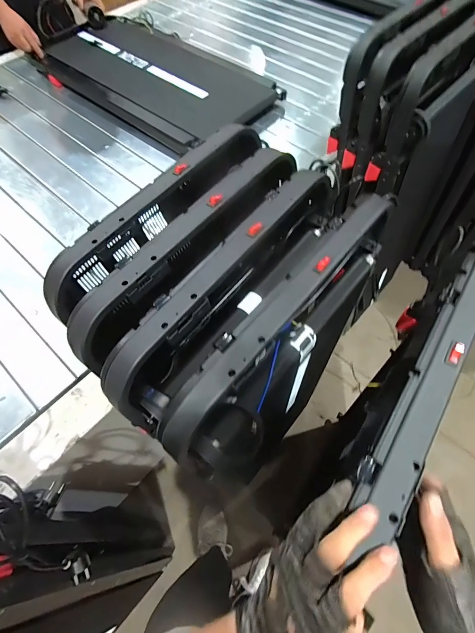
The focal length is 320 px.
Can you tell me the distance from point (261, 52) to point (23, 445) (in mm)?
1848

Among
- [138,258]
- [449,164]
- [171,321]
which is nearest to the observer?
[171,321]

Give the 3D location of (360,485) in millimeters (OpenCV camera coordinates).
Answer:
(113, 156, 297)

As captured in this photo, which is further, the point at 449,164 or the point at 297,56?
the point at 297,56

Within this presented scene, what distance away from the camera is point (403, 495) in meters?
0.285

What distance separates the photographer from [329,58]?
1.519 meters

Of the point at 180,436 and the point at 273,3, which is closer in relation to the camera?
the point at 180,436

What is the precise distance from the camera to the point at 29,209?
111.3 cm

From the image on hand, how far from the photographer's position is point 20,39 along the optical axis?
1.220 m

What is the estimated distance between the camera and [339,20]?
160.3 cm

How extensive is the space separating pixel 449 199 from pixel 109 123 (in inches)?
53.17

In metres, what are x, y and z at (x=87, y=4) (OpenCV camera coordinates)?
(-0.645, -1.340, 1.385)

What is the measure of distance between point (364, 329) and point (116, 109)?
137.4 centimetres

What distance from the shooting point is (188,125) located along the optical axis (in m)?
1.145

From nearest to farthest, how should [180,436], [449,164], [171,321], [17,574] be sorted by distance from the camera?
1. [180,436]
2. [171,321]
3. [17,574]
4. [449,164]

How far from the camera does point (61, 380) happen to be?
88.8 centimetres

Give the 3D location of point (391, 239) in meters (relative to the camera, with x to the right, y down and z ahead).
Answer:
(0.625, -0.314, 1.304)

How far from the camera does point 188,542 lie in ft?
3.698

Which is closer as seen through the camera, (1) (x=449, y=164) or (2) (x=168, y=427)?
(2) (x=168, y=427)

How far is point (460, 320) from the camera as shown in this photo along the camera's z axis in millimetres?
363

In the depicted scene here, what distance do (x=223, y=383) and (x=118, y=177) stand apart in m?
1.017

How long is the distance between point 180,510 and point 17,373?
75.9 cm

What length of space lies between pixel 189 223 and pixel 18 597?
0.575 m
